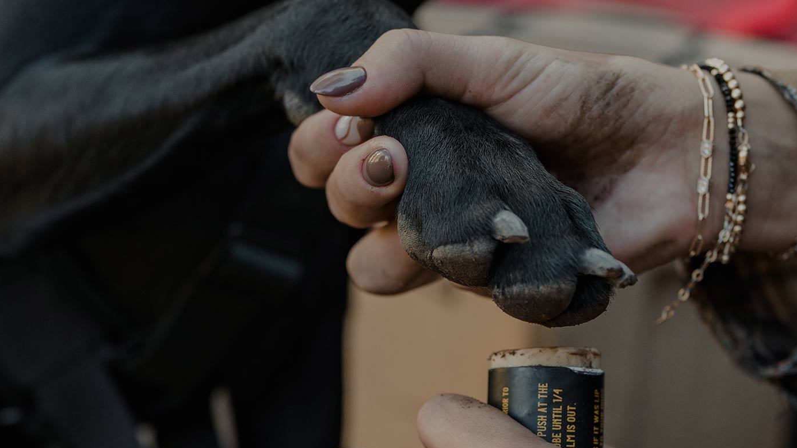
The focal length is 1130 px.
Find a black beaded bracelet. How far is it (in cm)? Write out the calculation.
Pixel: (736, 158)
Endpoints: (723, 61), (732, 255)
Span in pixels = sqrt((732 - 723)^2 + (255 - 61)^2) = 194 px
Physical span: about 6.6 cm
Distance from the camera = focal length * physical span / span in pixels = 1130 * 6.6 / 194 = 38.4 cm
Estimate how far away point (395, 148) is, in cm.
30.9
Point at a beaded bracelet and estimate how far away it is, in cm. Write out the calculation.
Pixel: (732, 184)
Endpoints: (670, 317), (728, 65)
Span in pixels = sqrt((728 - 670)^2 + (317 - 65)^2) = 259 px
Physical span: about 8.8 cm
Distance from the camera = focal length * physical span / span in pixels = 1130 * 8.8 / 259 = 38.4 cm
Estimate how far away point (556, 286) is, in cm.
27.8
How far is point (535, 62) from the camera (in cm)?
33.2
